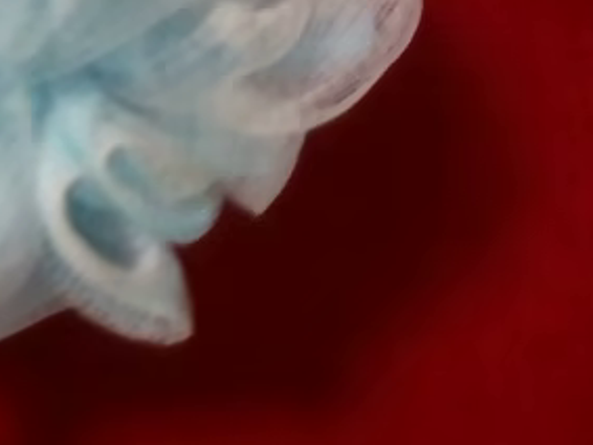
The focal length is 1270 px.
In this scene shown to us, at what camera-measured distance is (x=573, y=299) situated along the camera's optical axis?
328 millimetres

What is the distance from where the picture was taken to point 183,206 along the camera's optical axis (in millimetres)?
224

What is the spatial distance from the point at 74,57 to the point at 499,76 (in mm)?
152

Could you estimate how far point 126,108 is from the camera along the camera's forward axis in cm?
21.5

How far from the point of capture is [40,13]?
0.198 meters

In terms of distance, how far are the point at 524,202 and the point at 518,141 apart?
0.051 ft

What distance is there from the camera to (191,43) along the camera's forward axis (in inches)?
8.47

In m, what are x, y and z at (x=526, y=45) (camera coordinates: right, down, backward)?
(0.058, -0.045, -0.334)

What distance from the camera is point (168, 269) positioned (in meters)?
0.227

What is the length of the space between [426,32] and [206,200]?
0.120m

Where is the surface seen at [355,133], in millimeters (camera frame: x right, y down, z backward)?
(15, -22, -322)

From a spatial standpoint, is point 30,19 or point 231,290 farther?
point 231,290

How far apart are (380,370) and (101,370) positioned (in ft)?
0.224

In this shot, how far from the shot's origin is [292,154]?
0.765 feet

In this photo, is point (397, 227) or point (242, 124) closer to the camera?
point (242, 124)

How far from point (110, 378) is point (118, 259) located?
87 mm

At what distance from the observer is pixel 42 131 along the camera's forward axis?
8.34 inches

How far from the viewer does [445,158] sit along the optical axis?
0.325 m

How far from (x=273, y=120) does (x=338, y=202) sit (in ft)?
0.306

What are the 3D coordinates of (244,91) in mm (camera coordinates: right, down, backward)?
(-9, -23, -222)
